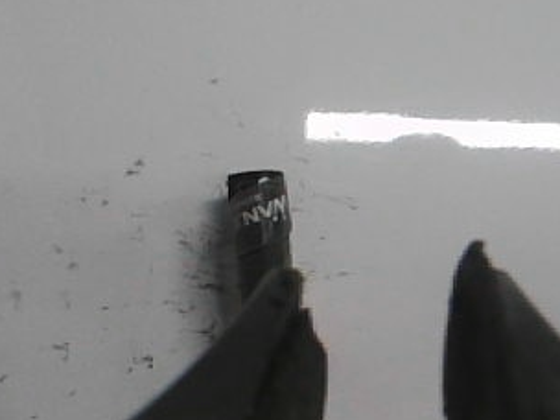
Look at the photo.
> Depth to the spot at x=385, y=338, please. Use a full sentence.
The spot at x=385, y=338 lies at roughly 344 millimetres from the camera.
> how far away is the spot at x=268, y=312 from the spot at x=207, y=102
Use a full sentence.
A string stretched from the spot at x=207, y=102 to the spot at x=268, y=312 would measure 235 millimetres.
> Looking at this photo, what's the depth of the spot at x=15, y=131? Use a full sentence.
The spot at x=15, y=131 lies at roughly 333 millimetres from the camera.
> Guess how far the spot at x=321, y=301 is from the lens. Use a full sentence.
The photo places the spot at x=321, y=301 at a depth of 342 millimetres.
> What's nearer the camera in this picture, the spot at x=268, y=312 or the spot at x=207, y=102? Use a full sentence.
From the camera's viewpoint, the closer of the spot at x=268, y=312 and the spot at x=207, y=102 is the spot at x=268, y=312.
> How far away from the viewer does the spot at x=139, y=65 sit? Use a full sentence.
In this image, the depth of the spot at x=139, y=65 is roughly 332 millimetres.
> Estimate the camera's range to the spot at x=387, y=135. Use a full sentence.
The range from the camera to the spot at x=387, y=135 is 337 millimetres.
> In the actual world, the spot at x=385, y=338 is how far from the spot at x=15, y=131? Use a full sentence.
The Euclidean distance from the spot at x=385, y=338 to the spot at x=15, y=131 measures 153 millimetres.
